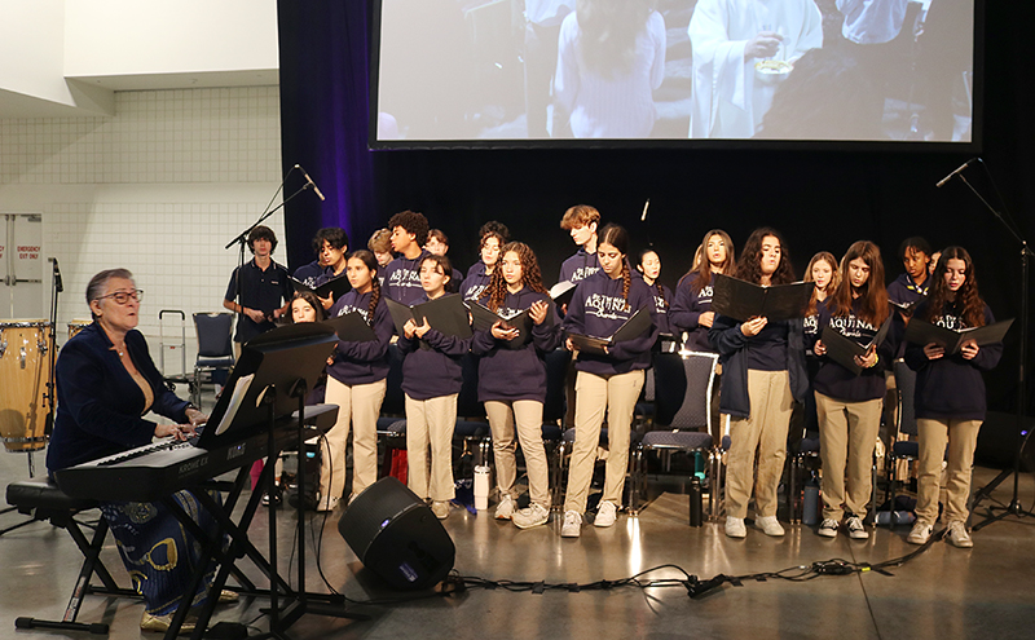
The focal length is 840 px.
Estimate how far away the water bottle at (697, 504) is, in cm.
466.4
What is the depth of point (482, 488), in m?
4.934
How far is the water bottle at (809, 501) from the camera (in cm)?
476.6
